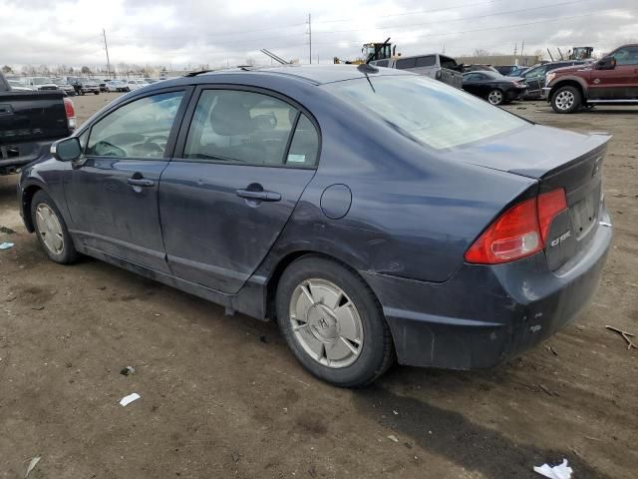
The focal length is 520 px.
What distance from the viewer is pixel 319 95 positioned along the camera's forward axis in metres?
2.71

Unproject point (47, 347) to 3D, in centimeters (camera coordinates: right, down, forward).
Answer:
(-174, 69, 333)

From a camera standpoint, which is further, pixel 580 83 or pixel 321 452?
pixel 580 83

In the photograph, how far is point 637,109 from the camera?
17688 millimetres

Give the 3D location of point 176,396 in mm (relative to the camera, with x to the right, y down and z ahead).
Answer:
(-766, 847, 2803)

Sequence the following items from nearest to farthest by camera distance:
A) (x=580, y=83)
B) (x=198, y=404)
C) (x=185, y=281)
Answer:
1. (x=198, y=404)
2. (x=185, y=281)
3. (x=580, y=83)

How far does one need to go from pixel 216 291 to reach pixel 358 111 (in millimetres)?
1413

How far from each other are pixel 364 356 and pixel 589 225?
4.41 ft

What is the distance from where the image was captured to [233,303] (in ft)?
10.3

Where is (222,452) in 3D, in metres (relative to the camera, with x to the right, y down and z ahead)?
(-0.44, 0.98, 2.38)

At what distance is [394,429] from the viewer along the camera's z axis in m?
2.50

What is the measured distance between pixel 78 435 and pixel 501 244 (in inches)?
85.1

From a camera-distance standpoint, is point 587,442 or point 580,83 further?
point 580,83

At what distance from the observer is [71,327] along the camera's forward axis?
3.58 meters

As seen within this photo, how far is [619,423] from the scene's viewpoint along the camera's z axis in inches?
97.6

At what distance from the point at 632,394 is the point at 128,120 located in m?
3.60

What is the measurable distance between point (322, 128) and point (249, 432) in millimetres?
1543

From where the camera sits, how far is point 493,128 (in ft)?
9.82

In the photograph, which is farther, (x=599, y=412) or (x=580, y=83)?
(x=580, y=83)

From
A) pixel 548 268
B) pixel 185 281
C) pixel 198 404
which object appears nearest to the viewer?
pixel 548 268

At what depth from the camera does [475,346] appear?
2258 millimetres

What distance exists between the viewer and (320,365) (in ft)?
9.34

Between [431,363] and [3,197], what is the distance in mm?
7303
